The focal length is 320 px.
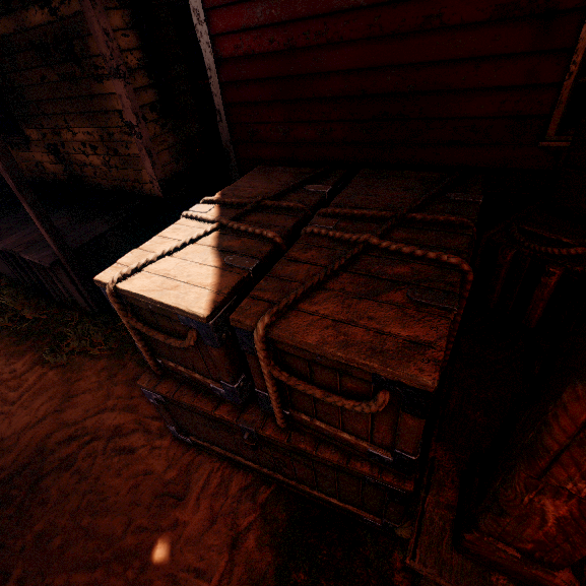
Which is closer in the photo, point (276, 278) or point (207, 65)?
point (276, 278)

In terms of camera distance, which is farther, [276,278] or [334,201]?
[334,201]

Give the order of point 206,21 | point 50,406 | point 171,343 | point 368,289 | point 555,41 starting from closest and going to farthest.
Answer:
point 368,289 → point 171,343 → point 555,41 → point 206,21 → point 50,406

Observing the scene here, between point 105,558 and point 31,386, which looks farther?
point 31,386

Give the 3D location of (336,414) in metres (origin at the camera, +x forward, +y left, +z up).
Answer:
(1.80, -0.24, -0.66)

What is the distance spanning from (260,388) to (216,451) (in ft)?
4.01

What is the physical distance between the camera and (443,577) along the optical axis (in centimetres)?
143

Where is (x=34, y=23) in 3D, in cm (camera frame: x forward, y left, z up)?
(422, 352, 366)

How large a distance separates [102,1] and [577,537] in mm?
5978

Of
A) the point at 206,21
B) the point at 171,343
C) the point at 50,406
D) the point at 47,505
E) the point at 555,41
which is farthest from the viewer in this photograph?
the point at 50,406

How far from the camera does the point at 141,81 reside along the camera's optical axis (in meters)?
4.41

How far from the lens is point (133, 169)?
201 inches

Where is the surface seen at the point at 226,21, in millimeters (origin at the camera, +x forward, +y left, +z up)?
(3208, 669, 2744)

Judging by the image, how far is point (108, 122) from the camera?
4.72 meters

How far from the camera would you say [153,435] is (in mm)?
3128

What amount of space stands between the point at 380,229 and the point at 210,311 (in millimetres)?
1134

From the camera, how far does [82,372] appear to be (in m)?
3.84

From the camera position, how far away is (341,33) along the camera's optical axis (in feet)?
9.30

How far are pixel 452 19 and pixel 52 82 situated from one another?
18.1 feet

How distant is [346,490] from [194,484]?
4.36 ft

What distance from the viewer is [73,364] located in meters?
3.95

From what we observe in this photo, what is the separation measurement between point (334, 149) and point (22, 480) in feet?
14.5

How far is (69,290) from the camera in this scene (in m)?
4.45
